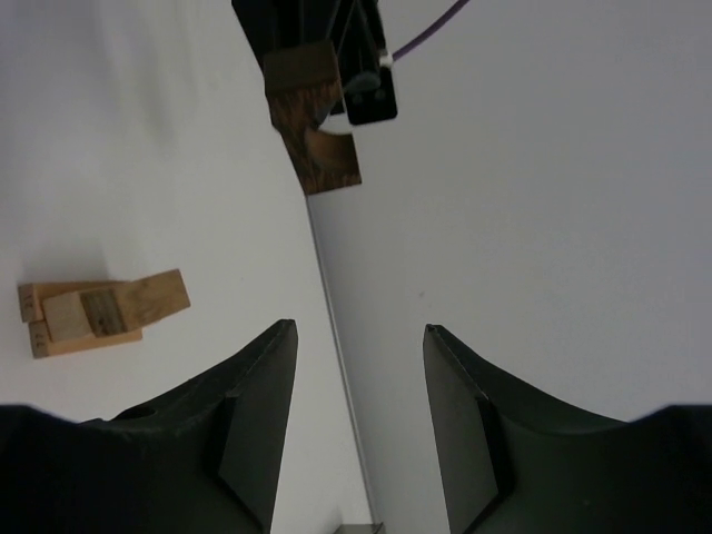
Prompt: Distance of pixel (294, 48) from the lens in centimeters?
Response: 18.3 cm

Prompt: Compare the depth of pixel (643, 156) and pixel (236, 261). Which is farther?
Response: pixel (643, 156)

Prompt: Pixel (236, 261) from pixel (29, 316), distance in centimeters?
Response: 23.5 cm

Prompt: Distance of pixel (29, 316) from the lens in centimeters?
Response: 27.9 cm

